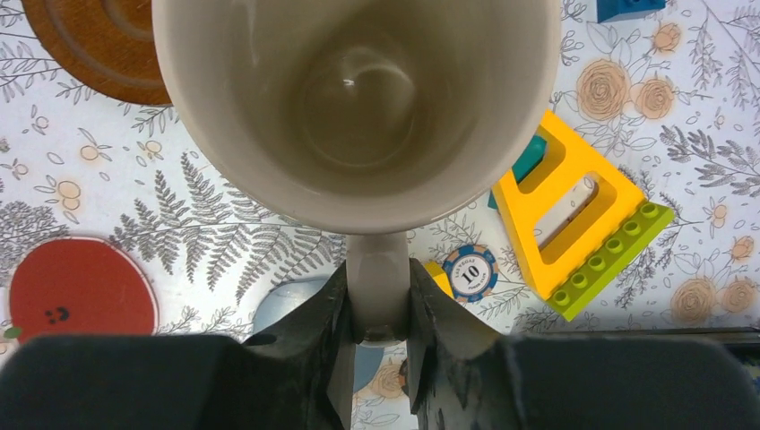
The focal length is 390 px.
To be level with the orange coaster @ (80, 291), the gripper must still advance 3 centimeters.
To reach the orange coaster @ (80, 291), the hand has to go left.
